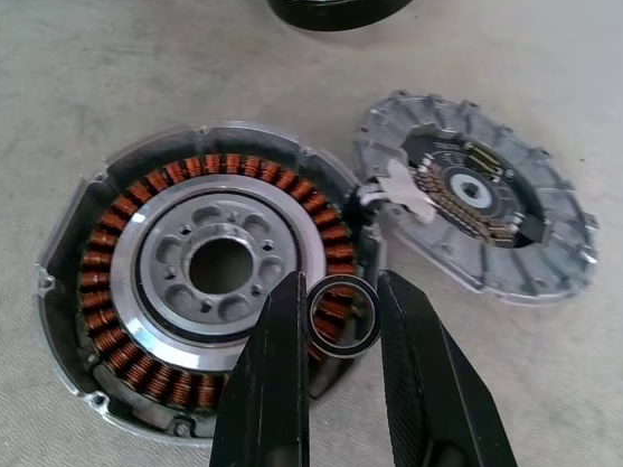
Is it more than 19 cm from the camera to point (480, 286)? No.
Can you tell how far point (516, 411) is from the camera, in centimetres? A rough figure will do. 15 cm.
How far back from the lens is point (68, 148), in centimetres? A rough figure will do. 16 cm.
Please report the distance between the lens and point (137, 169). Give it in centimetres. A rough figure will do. 14 cm.
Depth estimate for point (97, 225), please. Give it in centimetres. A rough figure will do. 13 cm.
